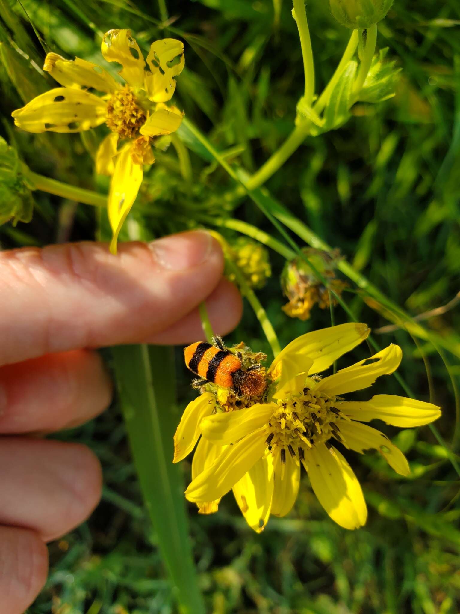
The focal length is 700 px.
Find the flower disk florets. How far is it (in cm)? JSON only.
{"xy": [303, 421], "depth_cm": 12.3}
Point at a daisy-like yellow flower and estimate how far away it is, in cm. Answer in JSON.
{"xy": [298, 432], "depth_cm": 12.3}
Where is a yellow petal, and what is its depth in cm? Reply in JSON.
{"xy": [123, 191], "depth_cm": 12.6}
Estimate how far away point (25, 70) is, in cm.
12.6
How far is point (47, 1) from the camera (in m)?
0.130
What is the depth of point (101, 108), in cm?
13.1
